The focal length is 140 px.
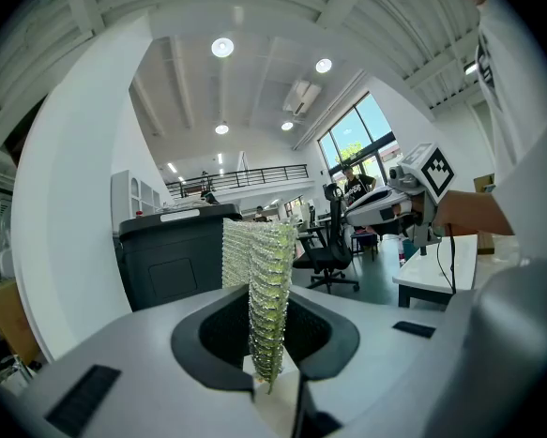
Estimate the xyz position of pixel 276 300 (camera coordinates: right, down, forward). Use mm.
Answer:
(2, 47, 76)

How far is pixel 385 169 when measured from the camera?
152.04 inches

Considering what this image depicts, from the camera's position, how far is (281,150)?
6175 mm

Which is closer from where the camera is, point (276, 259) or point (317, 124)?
point (276, 259)

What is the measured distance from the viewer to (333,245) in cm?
122.1

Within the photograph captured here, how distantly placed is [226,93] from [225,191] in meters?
3.650

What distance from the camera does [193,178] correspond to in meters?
5.135

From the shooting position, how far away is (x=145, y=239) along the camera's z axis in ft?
1.244

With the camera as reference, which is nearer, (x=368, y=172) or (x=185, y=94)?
(x=185, y=94)

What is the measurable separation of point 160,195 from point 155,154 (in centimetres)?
375.0

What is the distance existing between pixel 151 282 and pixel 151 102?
582.9 centimetres

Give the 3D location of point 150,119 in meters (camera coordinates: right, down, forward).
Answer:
(-4.237, -3.486, 3.253)

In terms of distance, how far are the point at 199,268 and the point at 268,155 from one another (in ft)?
20.672

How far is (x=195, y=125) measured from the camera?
14.991 feet

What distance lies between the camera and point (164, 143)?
4.242 m

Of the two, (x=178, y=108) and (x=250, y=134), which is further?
(x=250, y=134)

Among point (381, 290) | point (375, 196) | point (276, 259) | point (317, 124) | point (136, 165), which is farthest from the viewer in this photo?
point (317, 124)

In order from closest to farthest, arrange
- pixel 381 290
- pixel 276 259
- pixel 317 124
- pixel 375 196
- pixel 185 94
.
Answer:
1. pixel 276 259
2. pixel 375 196
3. pixel 381 290
4. pixel 185 94
5. pixel 317 124

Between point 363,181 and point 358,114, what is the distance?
374.7cm

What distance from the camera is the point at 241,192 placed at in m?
5.697

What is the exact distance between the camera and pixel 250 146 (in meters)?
5.617

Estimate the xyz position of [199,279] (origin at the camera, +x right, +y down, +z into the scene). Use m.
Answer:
(-0.264, 0.219, 0.451)

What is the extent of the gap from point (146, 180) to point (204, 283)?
2.261m
